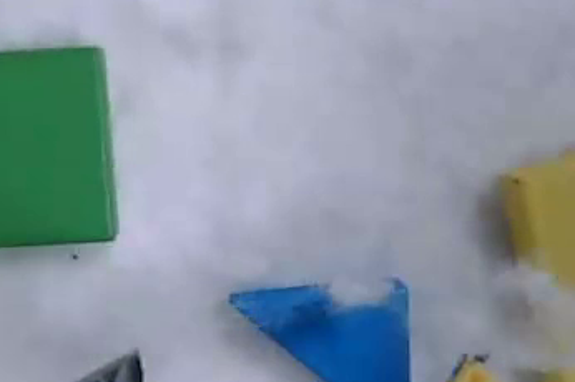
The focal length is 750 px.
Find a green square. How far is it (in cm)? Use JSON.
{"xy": [10, 127], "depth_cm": 13.8}
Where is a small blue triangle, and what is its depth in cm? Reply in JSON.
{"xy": [354, 346], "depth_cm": 14.9}
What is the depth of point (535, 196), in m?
0.143
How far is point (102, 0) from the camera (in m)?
0.143
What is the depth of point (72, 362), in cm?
15.6
